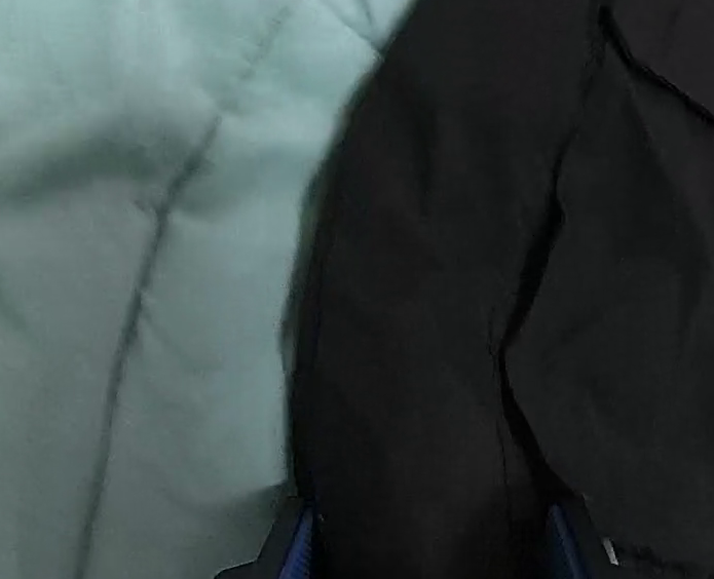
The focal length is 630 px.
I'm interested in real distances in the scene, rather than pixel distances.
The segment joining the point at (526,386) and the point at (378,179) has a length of 5.6cm.
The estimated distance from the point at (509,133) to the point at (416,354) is 5.6cm.
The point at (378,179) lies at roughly 13.5cm from the camera.
